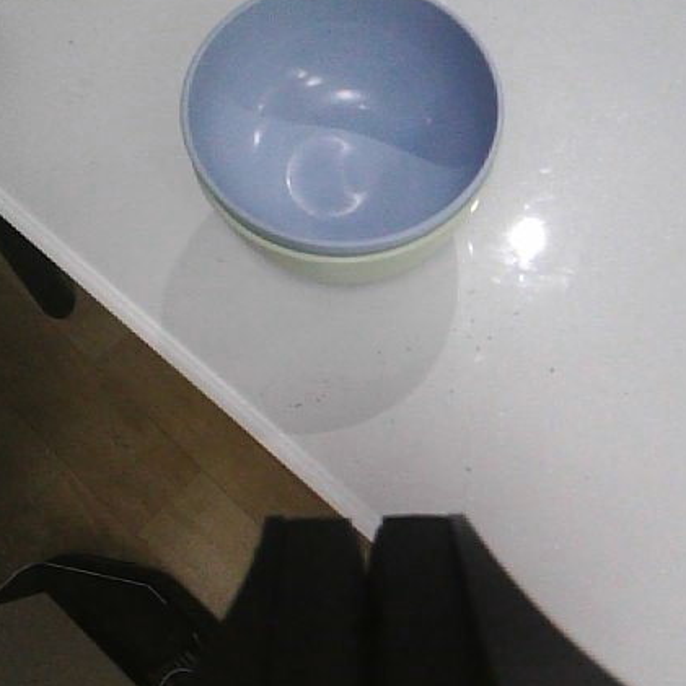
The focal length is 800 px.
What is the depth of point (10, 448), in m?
1.177
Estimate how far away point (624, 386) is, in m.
0.360
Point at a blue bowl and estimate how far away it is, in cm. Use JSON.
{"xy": [344, 111], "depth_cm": 39.8}
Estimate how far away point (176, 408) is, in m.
1.187
